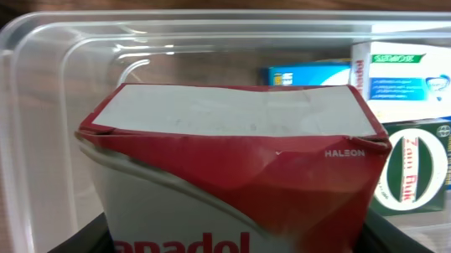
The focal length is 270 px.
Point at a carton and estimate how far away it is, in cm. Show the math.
Location: (236, 168)
Endpoints: (90, 168), (381, 168)
Size in the image = 381 - 90 = 291 px
Real size: about 6.4 cm
Depth = focal length * real size / size in the image = 270 * 6.4 / 291 = 5.9 cm
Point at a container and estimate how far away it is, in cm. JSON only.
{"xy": [70, 53], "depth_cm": 19.0}
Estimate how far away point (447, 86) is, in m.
0.168
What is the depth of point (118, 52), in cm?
19.5
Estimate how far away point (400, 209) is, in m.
0.180
